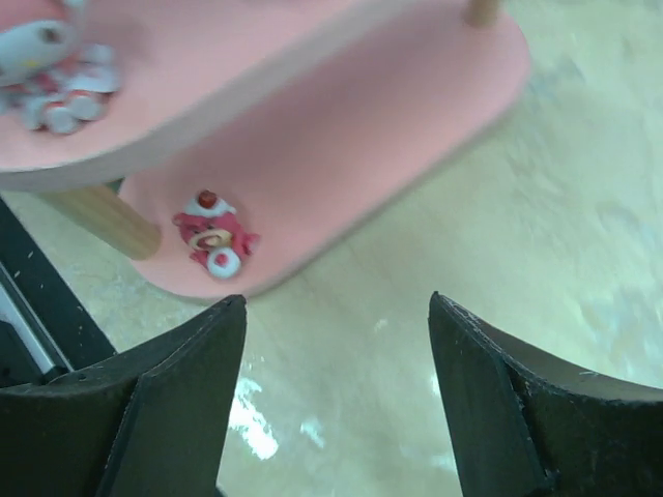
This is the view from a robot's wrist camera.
(1) What distance is point (588, 106) from the camera at? Say it as you would aloud.
Solution: Thirty-six centimetres.
(2) Length of the straight line joining point (560, 364) and point (102, 37)? Say it as you would aloud.
Solution: Twenty centimetres.
(3) How far from point (355, 68) is point (525, 462)? Say it as you would aloud.
Solution: Thirty-six centimetres.
(4) Is it point (494, 320) or point (525, 462) that's closer to the camera?
Solution: Point (525, 462).
(5) Next: point (355, 68) or point (102, 37), which is closer to the camera?
Solution: Point (102, 37).
